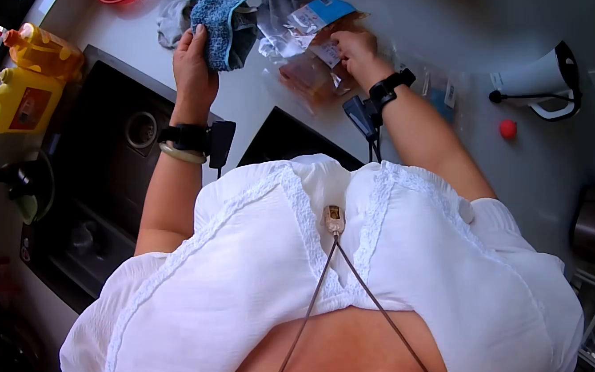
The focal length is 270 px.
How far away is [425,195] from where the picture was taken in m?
0.188

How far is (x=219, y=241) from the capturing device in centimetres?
19.3

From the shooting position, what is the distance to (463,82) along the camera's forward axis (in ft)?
1.748

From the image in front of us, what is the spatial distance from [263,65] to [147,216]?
1.132 ft

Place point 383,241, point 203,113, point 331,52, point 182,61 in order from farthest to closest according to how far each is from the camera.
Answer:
point 331,52, point 203,113, point 182,61, point 383,241

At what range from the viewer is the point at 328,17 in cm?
44.9

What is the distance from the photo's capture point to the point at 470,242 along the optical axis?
174mm

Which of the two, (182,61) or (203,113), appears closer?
(182,61)

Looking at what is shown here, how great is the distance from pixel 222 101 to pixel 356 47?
0.909 feet

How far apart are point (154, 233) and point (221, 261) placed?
20.5cm

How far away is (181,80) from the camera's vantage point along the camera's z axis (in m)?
0.333

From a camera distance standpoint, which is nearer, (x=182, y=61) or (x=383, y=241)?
(x=383, y=241)

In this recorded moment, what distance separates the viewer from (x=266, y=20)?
48.8cm

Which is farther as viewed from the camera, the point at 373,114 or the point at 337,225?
the point at 373,114

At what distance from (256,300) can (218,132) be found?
0.283 meters

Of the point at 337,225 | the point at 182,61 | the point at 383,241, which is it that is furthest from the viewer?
the point at 182,61

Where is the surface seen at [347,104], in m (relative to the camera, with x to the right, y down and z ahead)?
(0.076, -0.125, 0.399)

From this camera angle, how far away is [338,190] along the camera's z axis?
0.823 feet

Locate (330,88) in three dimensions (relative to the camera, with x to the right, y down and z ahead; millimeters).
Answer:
(61, -183, 490)

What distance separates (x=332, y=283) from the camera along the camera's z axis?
0.574 ft

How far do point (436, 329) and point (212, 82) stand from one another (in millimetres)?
397

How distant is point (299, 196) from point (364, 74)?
27.0 cm

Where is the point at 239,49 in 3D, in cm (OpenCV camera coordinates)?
(-8.6, -20.6, 36.8)
